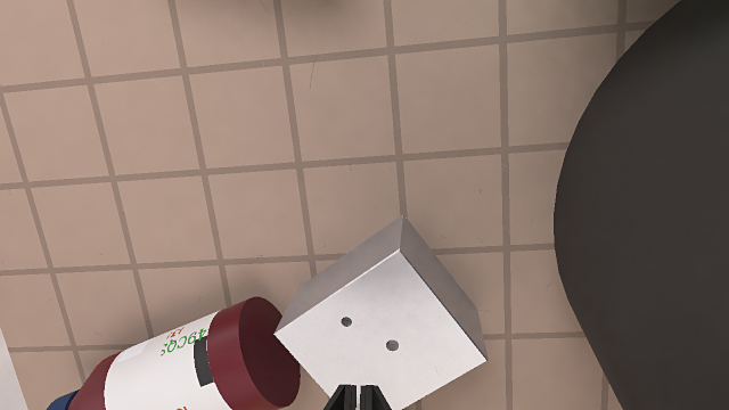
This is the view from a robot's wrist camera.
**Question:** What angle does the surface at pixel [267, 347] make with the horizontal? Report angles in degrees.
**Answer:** 90°

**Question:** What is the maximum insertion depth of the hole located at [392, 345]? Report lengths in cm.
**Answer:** 0.5 centimeters

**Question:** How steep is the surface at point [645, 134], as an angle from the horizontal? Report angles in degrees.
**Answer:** 89°

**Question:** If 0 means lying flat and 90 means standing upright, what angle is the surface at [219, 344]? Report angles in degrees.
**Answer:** 48°

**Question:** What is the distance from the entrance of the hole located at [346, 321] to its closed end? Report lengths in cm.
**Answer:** 0.5 centimeters

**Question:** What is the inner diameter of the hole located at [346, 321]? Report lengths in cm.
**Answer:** 0.4 centimeters

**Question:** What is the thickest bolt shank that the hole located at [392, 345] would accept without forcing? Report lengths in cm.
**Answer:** 0.5 centimeters

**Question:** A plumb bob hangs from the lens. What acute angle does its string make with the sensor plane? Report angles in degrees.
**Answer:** 72°

